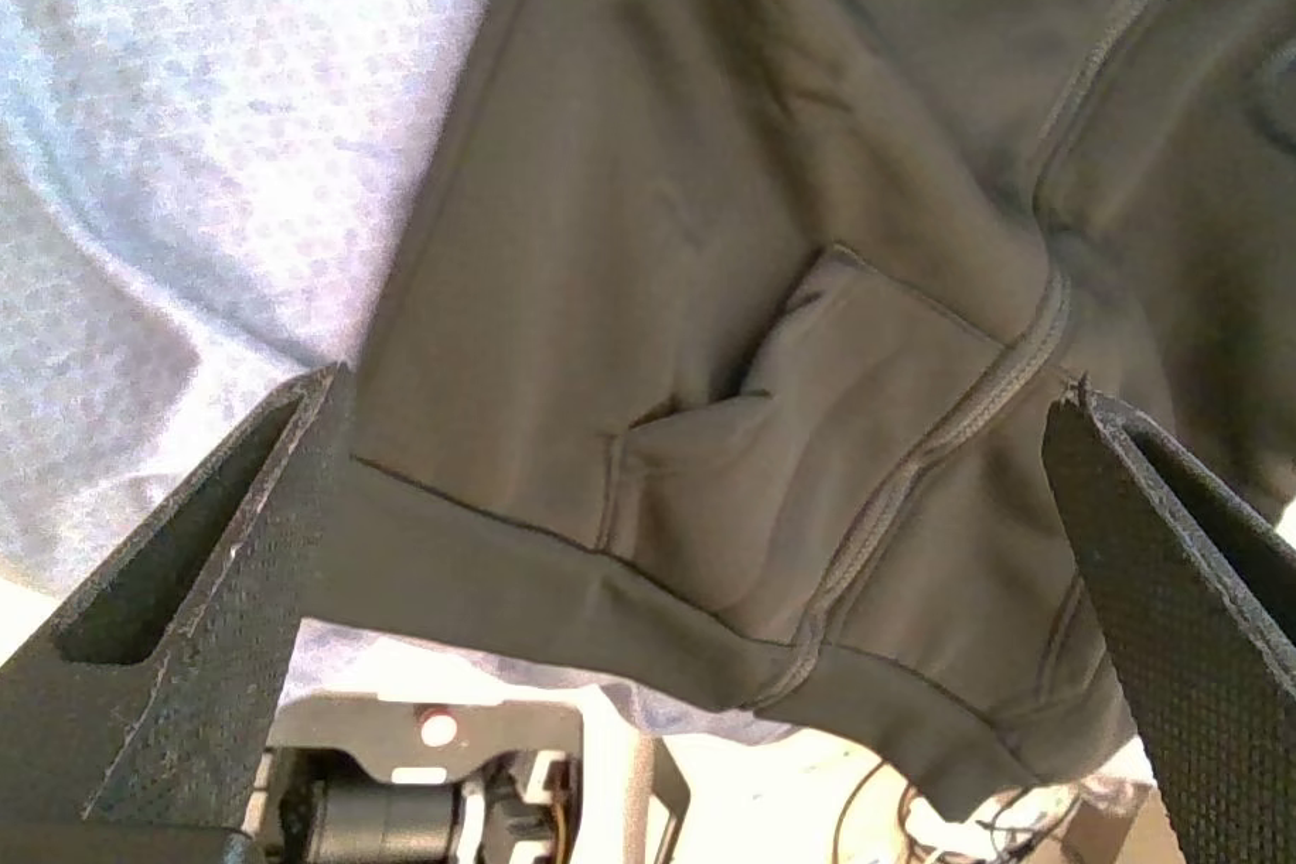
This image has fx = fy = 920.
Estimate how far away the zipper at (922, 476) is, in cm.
39.0
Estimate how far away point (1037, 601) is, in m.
0.425
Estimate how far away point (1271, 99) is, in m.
0.382
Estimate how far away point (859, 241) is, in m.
0.348
